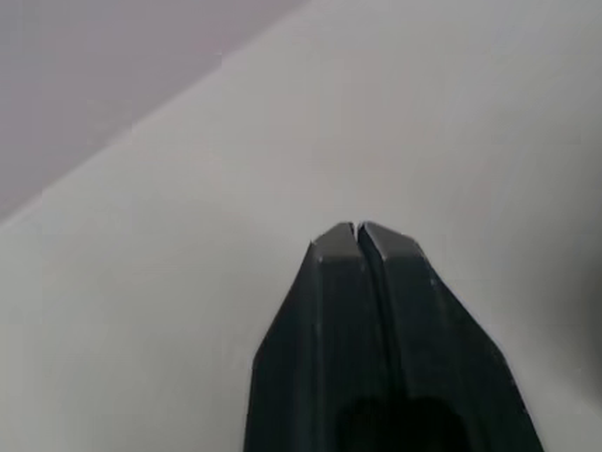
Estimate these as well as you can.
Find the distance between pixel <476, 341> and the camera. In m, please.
About 0.066 m from the camera.
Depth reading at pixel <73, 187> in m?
0.198 m or so.
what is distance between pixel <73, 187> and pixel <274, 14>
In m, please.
Somewhere around 0.116 m.
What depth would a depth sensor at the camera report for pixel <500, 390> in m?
Somewhere near 0.062 m.
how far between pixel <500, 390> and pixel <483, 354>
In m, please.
roughly 0.005 m
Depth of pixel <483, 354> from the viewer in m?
0.065 m or so.
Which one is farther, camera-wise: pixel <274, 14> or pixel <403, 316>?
I think pixel <274, 14>.
